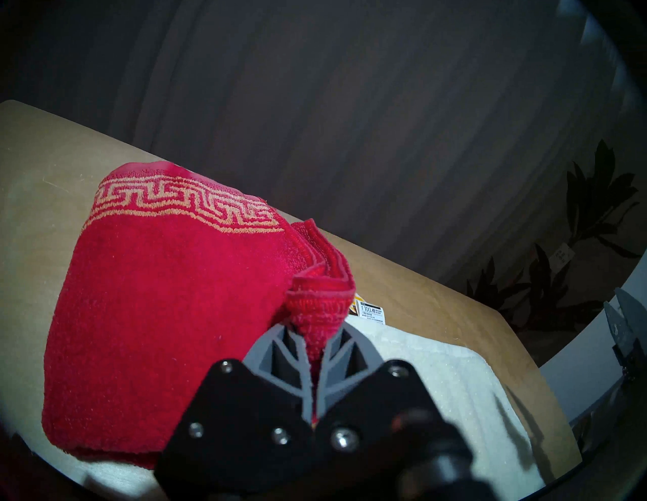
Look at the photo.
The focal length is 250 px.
Out of the spot at pixel 128,48 and the spot at pixel 470,201, closest to the camera is the spot at pixel 128,48.
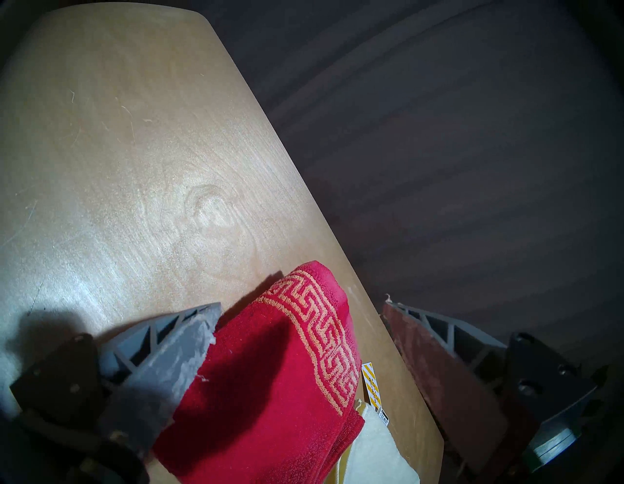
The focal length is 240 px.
Out of the spot at pixel 351,43 and the red towel at 269,388, closest to the camera is the red towel at 269,388.
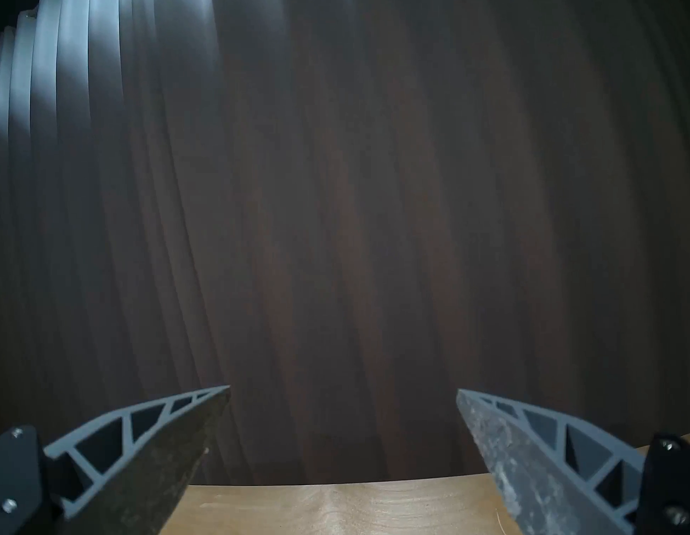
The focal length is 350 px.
Out of the spot at pixel 243,114 and the spot at pixel 5,304, closest to the camera is the spot at pixel 243,114.
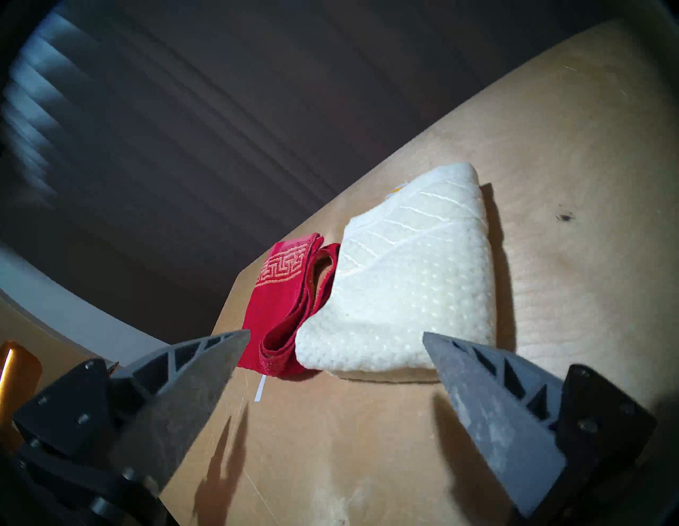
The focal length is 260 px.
Out of the red towel at 282,293 and the cream towel at 411,279, closest to the camera is the cream towel.
